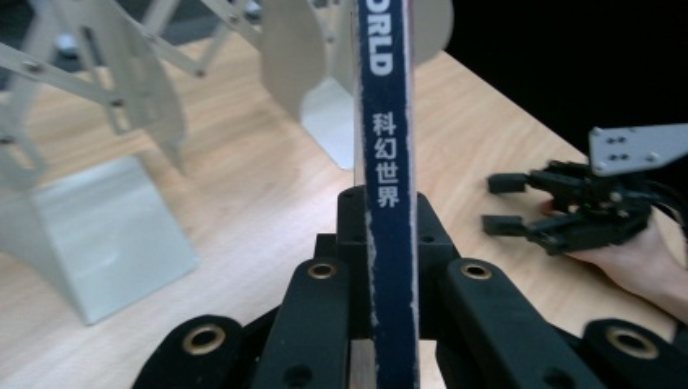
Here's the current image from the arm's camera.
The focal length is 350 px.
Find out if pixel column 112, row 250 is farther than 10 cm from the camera Yes.
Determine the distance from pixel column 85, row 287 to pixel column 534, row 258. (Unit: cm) Taking depth into account, pixel column 85, row 287 and pixel column 534, row 258 are 40.1 cm apart.
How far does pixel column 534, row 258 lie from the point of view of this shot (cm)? In this image, the depth of pixel column 534, row 258 is roughly 36.0 cm.
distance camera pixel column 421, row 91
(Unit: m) The camera sees pixel column 421, row 91 at a depth of 0.483 m.
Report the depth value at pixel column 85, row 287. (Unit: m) Looking through the camera, pixel column 85, row 287 is about 0.261 m away.
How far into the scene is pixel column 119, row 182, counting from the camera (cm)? From the viewpoint of this photo, pixel column 119, row 182 is 31.5 cm away.
